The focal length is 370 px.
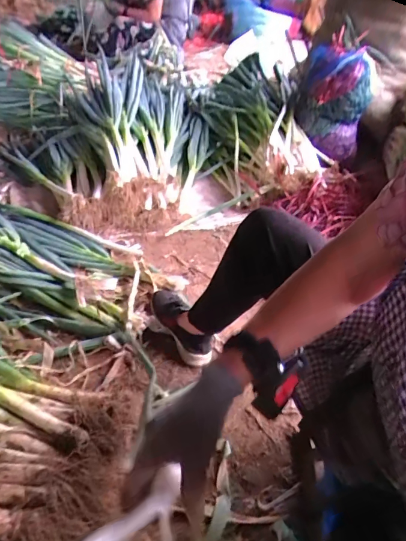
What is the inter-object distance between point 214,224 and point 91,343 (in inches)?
25.48

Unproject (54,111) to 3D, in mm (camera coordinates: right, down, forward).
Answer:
(-751, -803, 1869)

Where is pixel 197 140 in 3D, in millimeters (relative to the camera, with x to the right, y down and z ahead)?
(-24, -556, 1583)

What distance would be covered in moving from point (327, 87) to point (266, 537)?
1.420m

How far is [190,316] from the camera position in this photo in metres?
0.883

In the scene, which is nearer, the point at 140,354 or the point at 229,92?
the point at 140,354

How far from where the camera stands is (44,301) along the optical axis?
994 millimetres

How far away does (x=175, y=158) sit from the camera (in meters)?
1.503

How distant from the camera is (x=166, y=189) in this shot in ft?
4.373

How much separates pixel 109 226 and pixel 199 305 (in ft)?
1.777

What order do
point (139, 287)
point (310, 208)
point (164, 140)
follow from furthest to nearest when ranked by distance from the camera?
point (164, 140) → point (310, 208) → point (139, 287)

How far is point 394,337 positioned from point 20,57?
84.57 inches

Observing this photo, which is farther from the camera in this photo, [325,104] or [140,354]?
[325,104]

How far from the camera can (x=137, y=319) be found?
934 mm

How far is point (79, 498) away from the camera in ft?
1.930

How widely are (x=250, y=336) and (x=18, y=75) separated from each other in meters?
1.962

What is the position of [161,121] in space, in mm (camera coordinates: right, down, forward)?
(-179, -641, 1589)

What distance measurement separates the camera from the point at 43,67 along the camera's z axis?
6.043 feet

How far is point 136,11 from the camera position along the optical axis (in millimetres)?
2148

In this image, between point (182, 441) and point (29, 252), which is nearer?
point (182, 441)

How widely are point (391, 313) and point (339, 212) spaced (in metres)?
1.040

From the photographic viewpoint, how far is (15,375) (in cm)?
77.0

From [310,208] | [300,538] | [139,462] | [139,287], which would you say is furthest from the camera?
[310,208]
